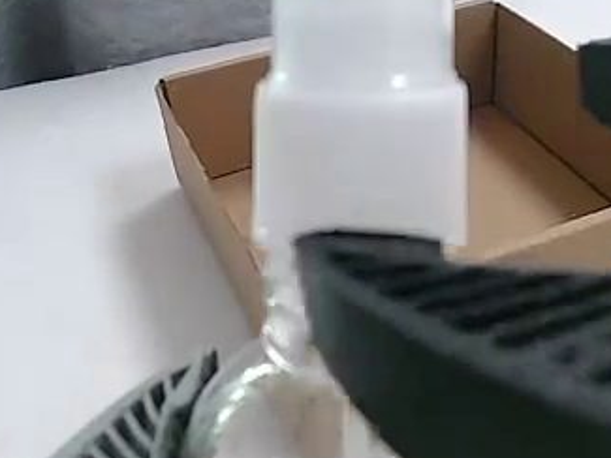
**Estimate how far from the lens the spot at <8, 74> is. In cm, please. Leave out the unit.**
48.7

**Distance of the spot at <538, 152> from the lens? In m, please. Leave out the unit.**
0.361

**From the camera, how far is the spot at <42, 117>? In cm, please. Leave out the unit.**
41.8

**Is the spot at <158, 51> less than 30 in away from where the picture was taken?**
yes

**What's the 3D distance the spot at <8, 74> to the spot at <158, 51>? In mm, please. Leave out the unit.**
95

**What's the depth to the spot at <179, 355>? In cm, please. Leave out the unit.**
28.6

